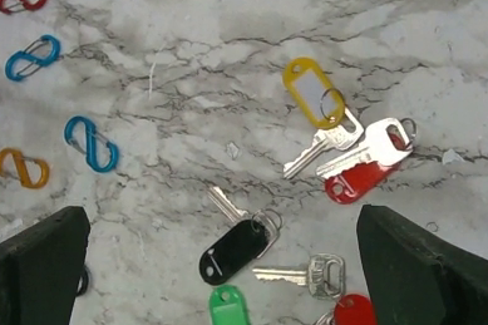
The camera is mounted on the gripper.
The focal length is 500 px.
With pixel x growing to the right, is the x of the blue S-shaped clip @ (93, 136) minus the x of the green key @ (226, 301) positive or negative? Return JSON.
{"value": "negative"}
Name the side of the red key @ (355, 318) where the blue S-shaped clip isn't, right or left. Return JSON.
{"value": "right"}
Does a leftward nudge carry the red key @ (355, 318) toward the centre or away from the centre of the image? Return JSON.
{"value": "toward the centre"}
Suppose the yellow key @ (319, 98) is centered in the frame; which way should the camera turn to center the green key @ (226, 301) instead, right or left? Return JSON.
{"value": "left"}
